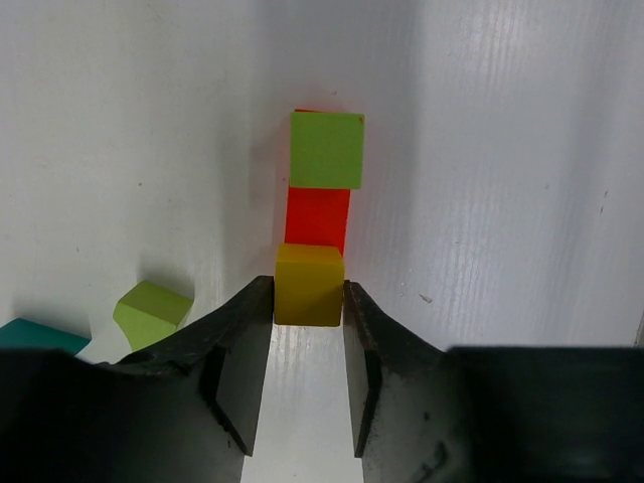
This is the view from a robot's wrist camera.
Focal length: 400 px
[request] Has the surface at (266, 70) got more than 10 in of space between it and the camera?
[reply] No.
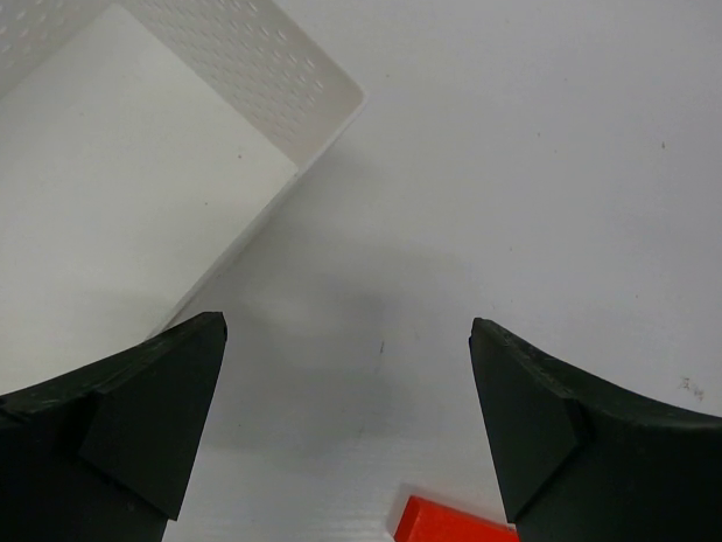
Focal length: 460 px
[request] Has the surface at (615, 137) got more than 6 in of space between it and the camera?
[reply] Yes.
